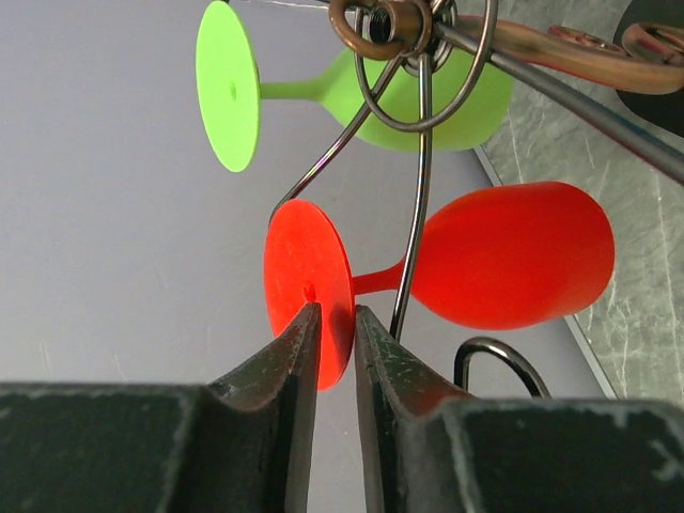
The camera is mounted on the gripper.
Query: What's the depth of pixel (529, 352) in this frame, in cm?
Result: 43.9 cm
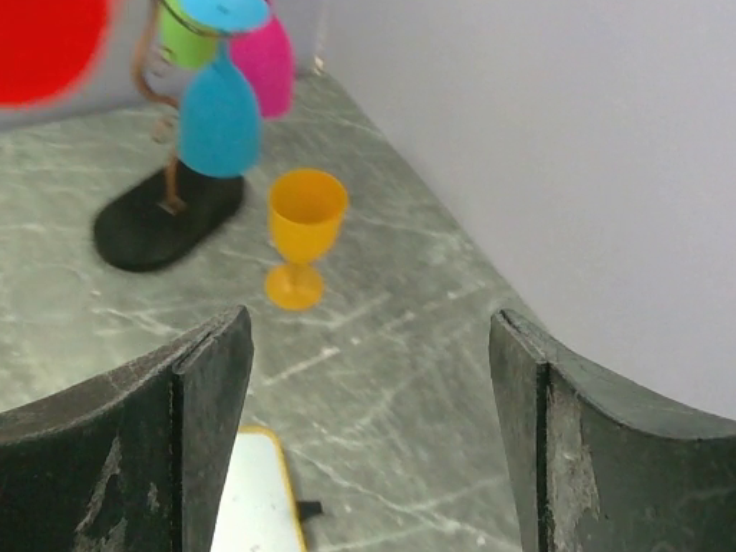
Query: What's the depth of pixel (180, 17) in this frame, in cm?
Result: 47.1 cm
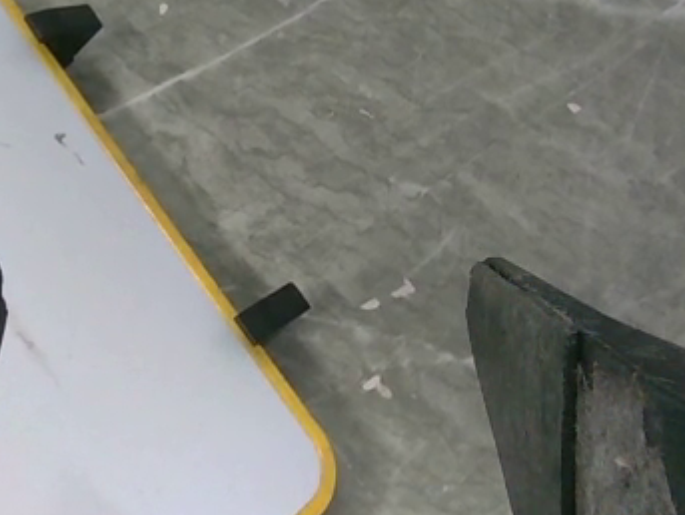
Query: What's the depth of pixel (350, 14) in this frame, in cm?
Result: 35.3 cm
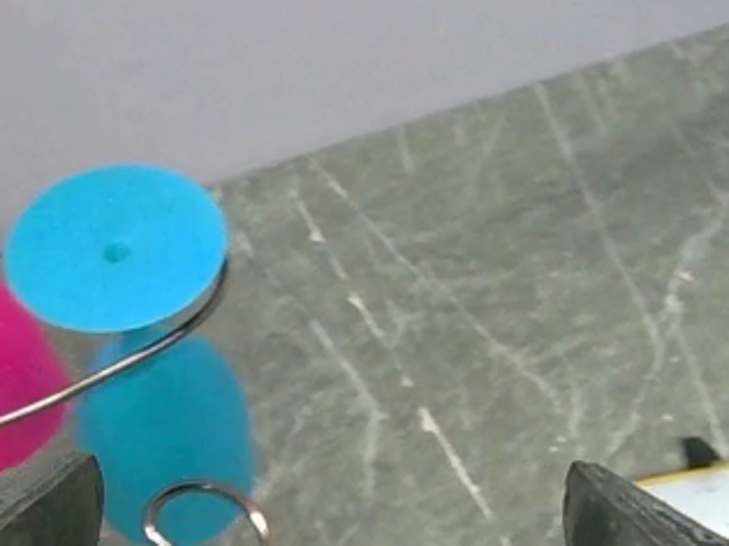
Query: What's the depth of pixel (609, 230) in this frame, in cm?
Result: 78.4 cm
